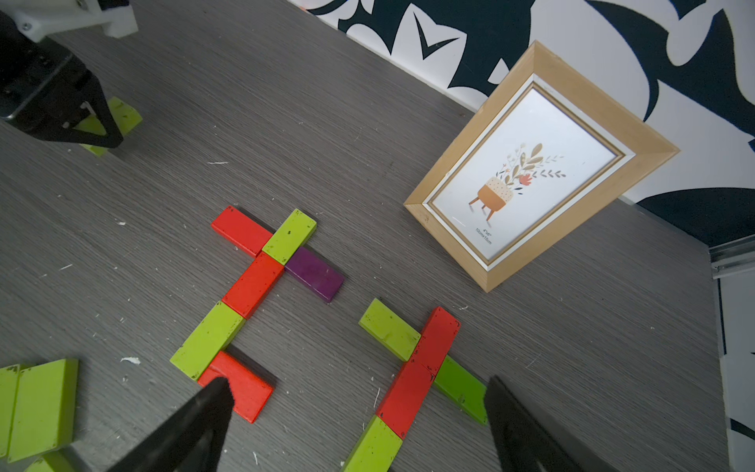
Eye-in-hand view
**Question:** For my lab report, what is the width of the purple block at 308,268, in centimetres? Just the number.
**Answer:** 2.9

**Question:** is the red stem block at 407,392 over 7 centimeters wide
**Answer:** No

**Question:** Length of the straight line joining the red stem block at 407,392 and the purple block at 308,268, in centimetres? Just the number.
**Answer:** 14.8

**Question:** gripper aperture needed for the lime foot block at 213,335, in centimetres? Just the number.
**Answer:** 2.9

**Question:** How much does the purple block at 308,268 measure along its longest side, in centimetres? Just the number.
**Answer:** 5.9

